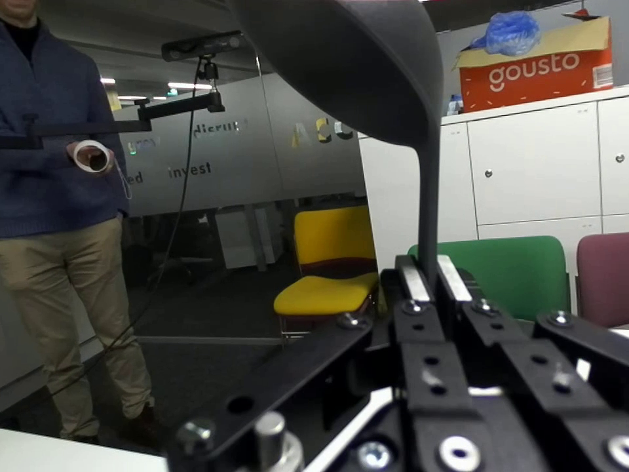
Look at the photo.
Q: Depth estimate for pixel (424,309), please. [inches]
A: 5 inches
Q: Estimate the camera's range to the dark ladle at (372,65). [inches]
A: 6 inches
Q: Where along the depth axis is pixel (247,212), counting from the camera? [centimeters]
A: 436 centimeters
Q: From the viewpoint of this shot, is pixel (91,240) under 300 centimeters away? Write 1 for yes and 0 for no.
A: 1
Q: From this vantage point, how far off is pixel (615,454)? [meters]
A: 0.06 meters
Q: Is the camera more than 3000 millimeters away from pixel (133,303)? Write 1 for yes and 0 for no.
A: 1
